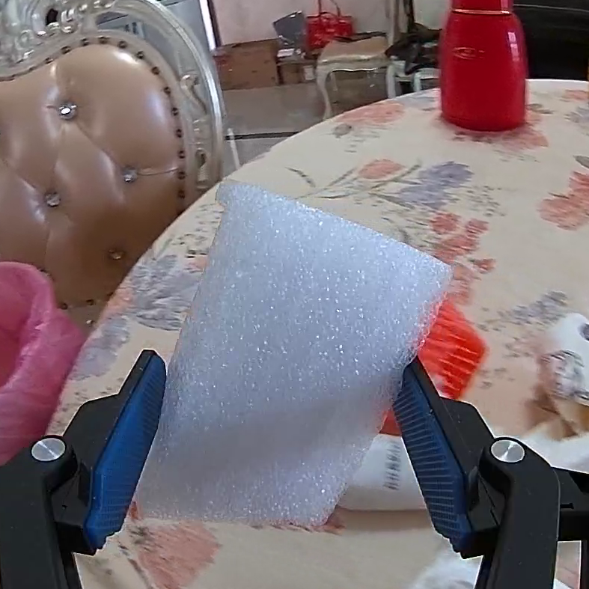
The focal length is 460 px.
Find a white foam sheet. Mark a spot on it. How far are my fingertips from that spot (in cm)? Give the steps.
Where the fingertips would meet: at (281, 374), depth ~ 12.9 cm
White foam sheet: at (310, 314), depth ~ 10.0 cm
Ahead = object depth - fingertip depth = 10.0 - 12.9 = -2.9 cm
Right of the fingertips ~ 0.6 cm
Down from the fingertips ~ -2.2 cm
Distance = sqrt(ahead**2 + right**2 + down**2) = sqrt((-2.9)**2 + 0.6**2 + (-2.2)**2) = 3.7 cm
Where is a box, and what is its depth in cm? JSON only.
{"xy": [243, 64], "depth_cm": 390.9}
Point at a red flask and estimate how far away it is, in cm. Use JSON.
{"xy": [484, 58], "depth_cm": 55.0}
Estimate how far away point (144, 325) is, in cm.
37.1
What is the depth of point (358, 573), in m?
0.184
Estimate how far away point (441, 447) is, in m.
0.078
